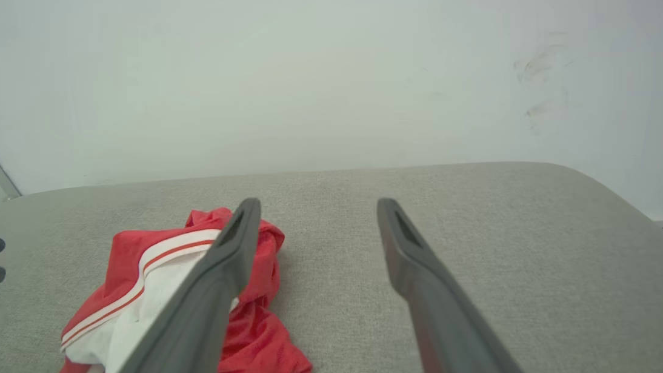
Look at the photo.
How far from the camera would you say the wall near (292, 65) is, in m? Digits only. 0.605
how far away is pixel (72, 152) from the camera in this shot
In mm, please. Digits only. 744
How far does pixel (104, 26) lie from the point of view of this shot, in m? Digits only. 0.583
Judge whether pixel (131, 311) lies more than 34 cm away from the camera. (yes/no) no
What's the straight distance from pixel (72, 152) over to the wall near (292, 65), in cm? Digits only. 65.7
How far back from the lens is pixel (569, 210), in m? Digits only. 0.363
